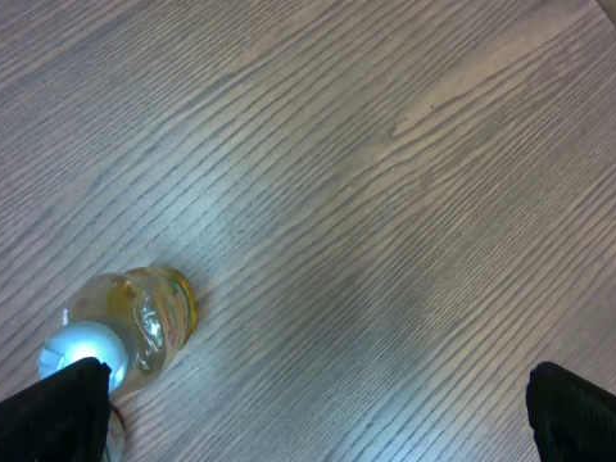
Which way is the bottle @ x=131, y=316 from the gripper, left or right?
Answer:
left
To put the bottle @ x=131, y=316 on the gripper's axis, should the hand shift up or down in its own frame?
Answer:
down
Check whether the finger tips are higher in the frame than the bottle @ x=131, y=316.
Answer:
no
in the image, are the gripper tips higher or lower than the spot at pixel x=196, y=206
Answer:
lower
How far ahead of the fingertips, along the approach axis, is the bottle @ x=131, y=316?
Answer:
roughly 9.7 cm
